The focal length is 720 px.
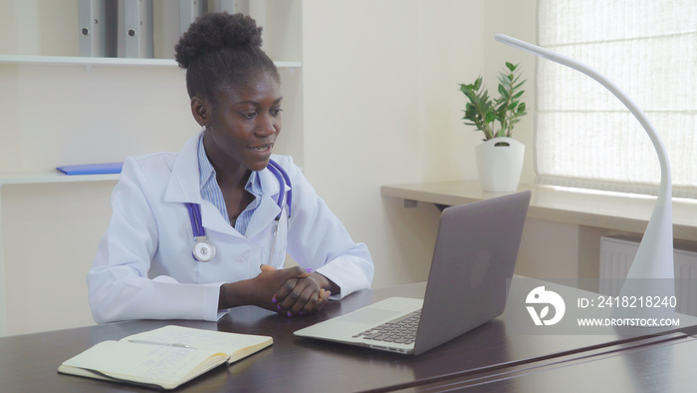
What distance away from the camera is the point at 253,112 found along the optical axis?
157 centimetres

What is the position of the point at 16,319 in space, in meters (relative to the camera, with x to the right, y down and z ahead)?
(-1.16, 0.43, 2.49)

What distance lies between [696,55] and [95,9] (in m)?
1.99

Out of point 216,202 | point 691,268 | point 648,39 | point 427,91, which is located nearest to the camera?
point 216,202

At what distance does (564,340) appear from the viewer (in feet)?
3.70

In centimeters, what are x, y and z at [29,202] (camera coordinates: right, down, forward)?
(-110, 2, 247)

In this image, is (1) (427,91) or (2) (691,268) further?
(1) (427,91)

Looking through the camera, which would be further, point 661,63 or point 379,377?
point 661,63

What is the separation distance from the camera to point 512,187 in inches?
109

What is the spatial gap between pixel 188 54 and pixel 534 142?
1.78 m

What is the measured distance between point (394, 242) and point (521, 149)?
2.25 feet

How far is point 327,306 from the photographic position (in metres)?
1.36

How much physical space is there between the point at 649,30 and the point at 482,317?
1.79 meters

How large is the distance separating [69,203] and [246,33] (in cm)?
124

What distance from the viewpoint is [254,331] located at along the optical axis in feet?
3.86

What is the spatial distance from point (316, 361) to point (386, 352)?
0.35ft

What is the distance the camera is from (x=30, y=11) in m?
2.45

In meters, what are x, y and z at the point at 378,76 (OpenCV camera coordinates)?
(0.13, -0.49, 2.96)

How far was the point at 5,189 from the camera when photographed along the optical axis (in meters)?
2.46

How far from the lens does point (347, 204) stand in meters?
2.93

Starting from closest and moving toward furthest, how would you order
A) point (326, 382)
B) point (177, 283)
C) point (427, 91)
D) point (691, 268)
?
point (326, 382) → point (177, 283) → point (691, 268) → point (427, 91)

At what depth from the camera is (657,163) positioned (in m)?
2.54

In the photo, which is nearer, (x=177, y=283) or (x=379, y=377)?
(x=379, y=377)
